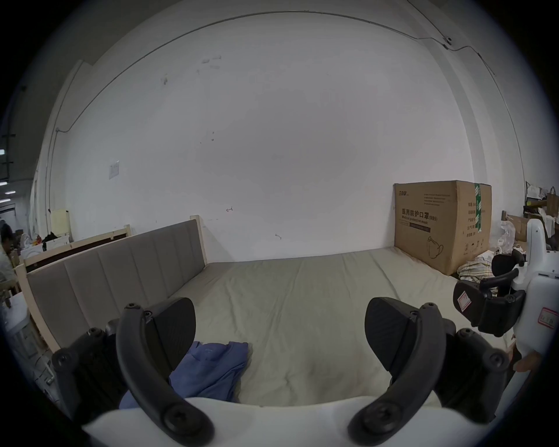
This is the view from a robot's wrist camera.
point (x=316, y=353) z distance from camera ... 0.37 meters
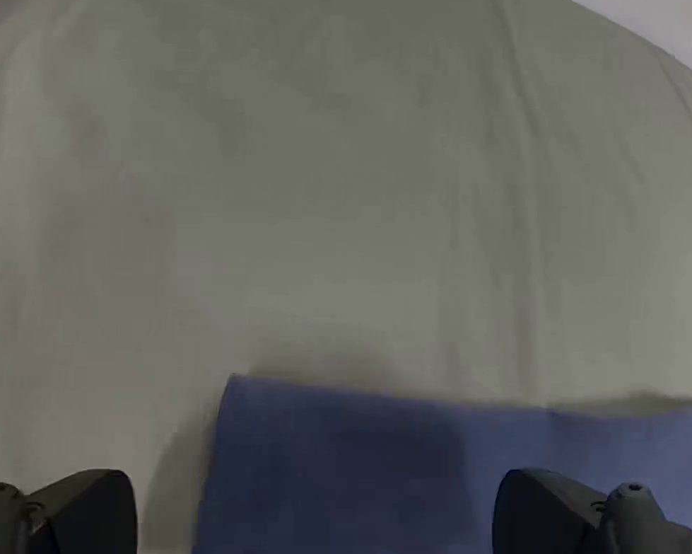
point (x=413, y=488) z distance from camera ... 0.11 meters
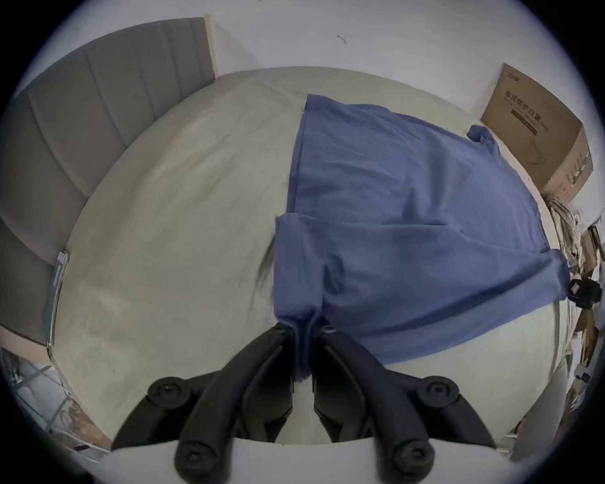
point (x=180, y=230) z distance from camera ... 0.15 meters
